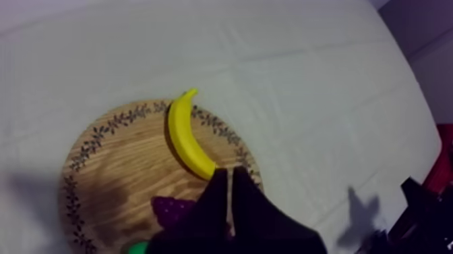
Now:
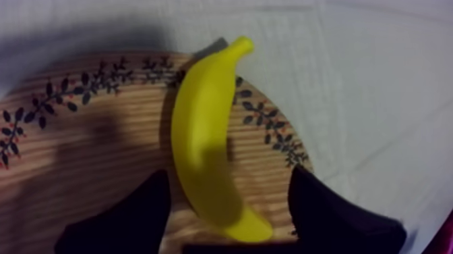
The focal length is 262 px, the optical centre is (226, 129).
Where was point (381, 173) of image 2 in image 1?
[310, 154]
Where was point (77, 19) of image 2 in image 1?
[124, 95]
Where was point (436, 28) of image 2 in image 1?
[349, 53]
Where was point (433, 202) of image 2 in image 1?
[382, 176]
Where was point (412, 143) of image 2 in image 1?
[336, 134]
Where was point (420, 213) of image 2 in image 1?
[369, 183]
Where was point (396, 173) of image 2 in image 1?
[326, 154]
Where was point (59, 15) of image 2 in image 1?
[115, 93]
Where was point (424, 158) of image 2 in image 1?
[354, 143]
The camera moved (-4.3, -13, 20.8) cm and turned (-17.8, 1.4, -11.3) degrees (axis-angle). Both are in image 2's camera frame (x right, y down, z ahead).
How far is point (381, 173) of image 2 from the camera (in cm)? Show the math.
In image 1: (310, 154)
Lens distortion: too large to triangulate
Estimated depth ≈ 28.7 cm
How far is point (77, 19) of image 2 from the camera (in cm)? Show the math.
In image 1: (124, 95)
Lens distortion: too large to triangulate
Estimated depth ≈ 15.7 cm
